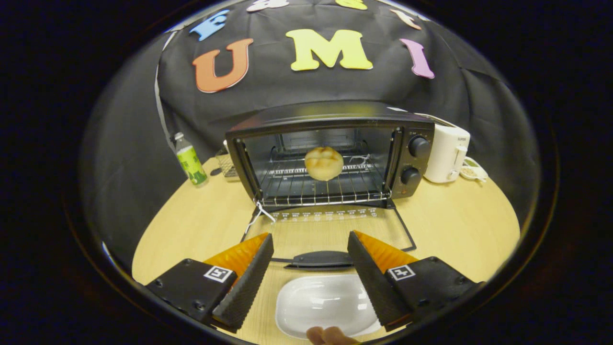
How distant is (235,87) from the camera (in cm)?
46.6

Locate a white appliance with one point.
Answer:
[447,153]

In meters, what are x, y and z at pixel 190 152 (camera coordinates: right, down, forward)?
(-0.344, -0.086, 0.348)

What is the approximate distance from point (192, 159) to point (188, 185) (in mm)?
154

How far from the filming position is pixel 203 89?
17.41 inches

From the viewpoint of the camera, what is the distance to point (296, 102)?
515 mm

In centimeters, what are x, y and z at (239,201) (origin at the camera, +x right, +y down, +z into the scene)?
(-16.7, 6.3, 34.1)

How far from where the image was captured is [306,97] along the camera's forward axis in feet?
1.663

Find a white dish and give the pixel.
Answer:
(325,306)

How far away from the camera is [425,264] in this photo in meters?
0.061

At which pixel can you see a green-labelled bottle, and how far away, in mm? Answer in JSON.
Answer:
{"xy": [190, 160], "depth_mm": 356}

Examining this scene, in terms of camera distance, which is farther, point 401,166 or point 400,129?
point 401,166

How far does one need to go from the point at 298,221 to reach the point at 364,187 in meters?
0.145

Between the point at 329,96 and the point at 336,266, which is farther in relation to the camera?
the point at 329,96

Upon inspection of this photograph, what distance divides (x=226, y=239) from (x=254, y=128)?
0.228 metres

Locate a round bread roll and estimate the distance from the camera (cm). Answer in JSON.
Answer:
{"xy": [324, 163], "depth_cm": 24.6}

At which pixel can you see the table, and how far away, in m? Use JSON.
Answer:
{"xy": [201, 225], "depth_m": 0.273}

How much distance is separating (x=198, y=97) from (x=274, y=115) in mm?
543

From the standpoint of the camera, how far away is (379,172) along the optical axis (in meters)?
0.272

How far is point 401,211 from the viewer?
10.30 inches

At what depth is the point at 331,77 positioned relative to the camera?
46.7cm

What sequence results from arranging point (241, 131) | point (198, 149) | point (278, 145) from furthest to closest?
point (198, 149) → point (278, 145) → point (241, 131)
